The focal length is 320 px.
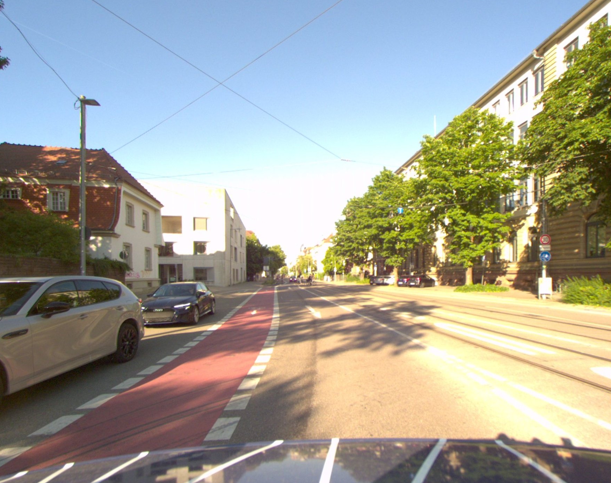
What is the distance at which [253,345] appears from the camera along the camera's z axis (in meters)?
7.82

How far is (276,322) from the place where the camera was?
444 inches

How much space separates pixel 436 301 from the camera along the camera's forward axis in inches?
716

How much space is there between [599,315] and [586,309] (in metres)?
2.35

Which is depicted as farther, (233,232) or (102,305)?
(233,232)

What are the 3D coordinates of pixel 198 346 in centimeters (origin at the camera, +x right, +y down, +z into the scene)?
(-262, 262, 790)

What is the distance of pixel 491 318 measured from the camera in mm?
10738

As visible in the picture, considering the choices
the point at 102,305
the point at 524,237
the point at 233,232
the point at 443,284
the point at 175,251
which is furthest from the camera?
the point at 233,232

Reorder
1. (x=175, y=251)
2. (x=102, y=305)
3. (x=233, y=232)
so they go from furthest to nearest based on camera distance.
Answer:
1. (x=233, y=232)
2. (x=175, y=251)
3. (x=102, y=305)

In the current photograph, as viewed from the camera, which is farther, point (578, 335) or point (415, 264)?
point (415, 264)

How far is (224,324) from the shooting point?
1143 centimetres

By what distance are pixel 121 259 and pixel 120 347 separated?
18841mm

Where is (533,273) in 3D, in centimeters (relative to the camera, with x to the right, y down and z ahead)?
(1901, 264, 2455)

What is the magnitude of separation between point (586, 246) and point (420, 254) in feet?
84.8

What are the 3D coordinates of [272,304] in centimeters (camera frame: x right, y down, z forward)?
(-179, 361, 1782)

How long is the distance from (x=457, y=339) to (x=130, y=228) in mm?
24957

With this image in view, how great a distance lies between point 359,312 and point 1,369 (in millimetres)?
11373

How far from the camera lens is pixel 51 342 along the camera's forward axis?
4.59 m

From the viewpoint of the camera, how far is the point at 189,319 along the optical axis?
10257mm

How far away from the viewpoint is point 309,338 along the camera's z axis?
27.3 ft

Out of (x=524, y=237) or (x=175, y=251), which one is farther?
(x=175, y=251)

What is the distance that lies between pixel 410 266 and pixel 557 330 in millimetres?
35420

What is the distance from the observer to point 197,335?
9439 mm
